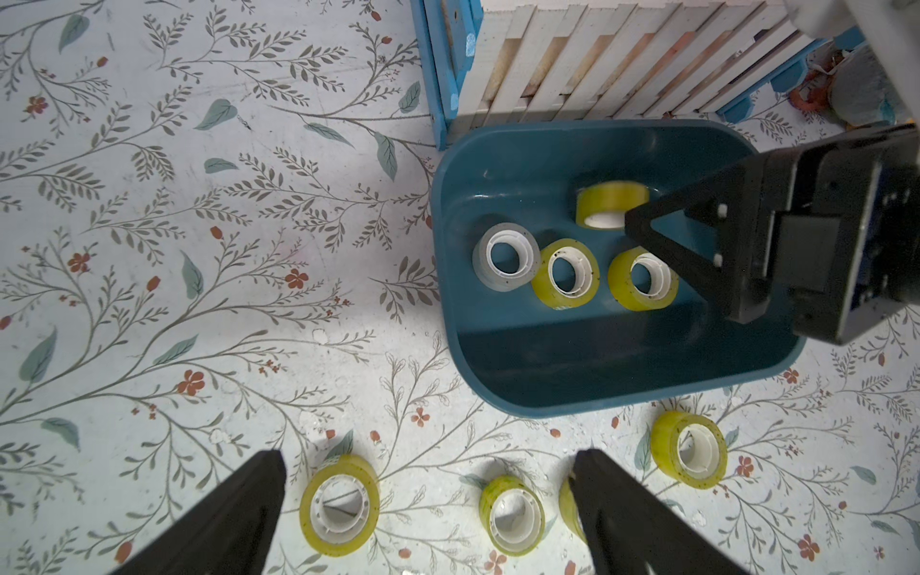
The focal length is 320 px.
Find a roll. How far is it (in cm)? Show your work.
Pixel: (634, 300)
Endpoints: (614, 259), (668, 305)
Size in the image = √((668 - 614)² + (305 - 259)²) = 71 px
True size ≈ 5.3 cm
Depth = focal length × true size / size in the image = 320 × 5.3 / 71 = 23.9 cm
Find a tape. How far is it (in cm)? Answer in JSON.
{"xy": [697, 470], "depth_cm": 23.6}
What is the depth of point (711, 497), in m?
0.246
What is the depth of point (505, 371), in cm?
24.0
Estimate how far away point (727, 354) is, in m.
0.232
